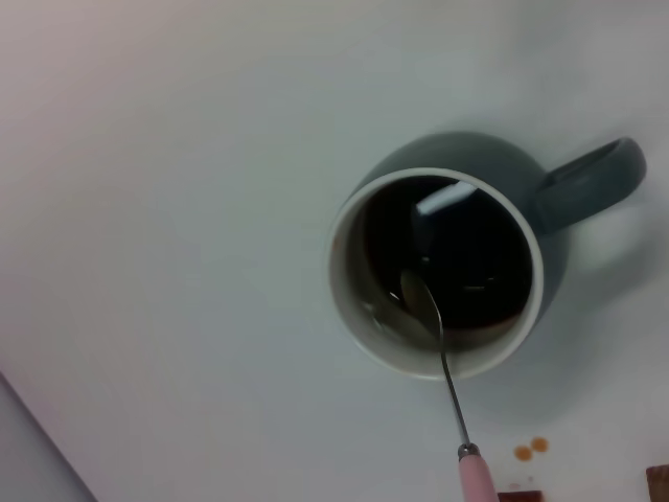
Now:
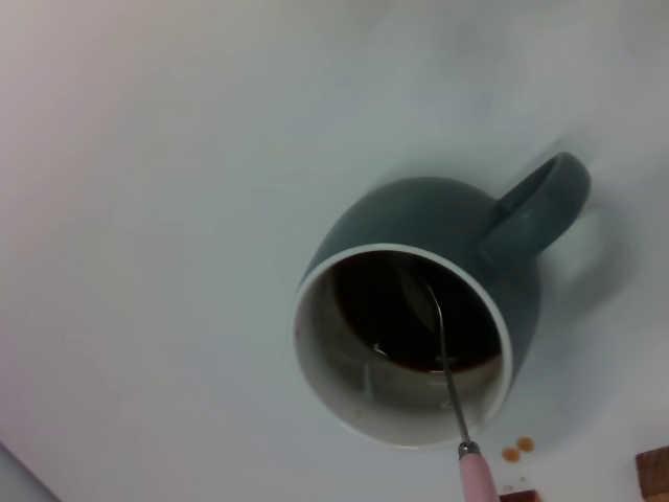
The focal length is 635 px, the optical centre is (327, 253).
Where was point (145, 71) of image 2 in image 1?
[230, 27]
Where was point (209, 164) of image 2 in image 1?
[276, 127]
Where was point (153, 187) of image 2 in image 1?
[214, 142]
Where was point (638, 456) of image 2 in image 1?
[649, 469]
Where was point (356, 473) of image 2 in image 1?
[366, 452]
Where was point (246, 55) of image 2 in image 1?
[333, 25]
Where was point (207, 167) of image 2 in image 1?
[273, 130]
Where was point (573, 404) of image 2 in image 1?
[595, 410]
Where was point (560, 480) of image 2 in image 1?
[569, 485]
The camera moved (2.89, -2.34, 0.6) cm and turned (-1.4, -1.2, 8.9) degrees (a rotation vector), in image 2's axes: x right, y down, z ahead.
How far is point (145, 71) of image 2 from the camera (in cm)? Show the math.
In image 1: (230, 27)
Lens distortion: small
Corrected for the turn = (230, 27) rotated by (1.4, 1.2, -8.9) degrees = (208, 27)
Shift in x = 208 - 145 = 63 px
Pixels from centre = 208 - 327 = -119 px
Depth = (focal length * move right - pixels from centre * move ahead) / shift = (635 * 2.89 - (-119) * 0.6) / 63 = (1835.15 - (-71.4)) / 63 = 1906.55 / 63 = 30.3 cm
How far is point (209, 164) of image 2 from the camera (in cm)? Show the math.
In image 1: (276, 127)
Lens distortion: small
Corrected for the turn = (276, 127) rotated by (1.4, 1.2, -8.9) degrees = (269, 120)
Shift in x = 269 - 209 = 60 px
Pixels from centre = 269 - 327 = -58 px
Depth = (focal length * move right - pixels from centre * move ahead) / shift = (635 * 2.89 - (-58) * 0.6) / 60 = (1835.15 - (-34.8)) / 60 = 1869.95 / 60 = 31.2 cm
